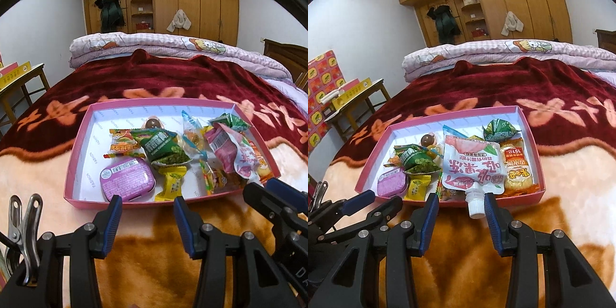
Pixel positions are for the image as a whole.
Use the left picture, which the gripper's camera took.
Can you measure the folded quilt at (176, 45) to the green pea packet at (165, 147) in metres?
0.958 m.
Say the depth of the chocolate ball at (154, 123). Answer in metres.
0.221 m.
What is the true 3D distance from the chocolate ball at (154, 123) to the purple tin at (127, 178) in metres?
0.103 m.
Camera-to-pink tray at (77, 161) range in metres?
0.166 m.
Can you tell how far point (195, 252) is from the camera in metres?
0.061 m.
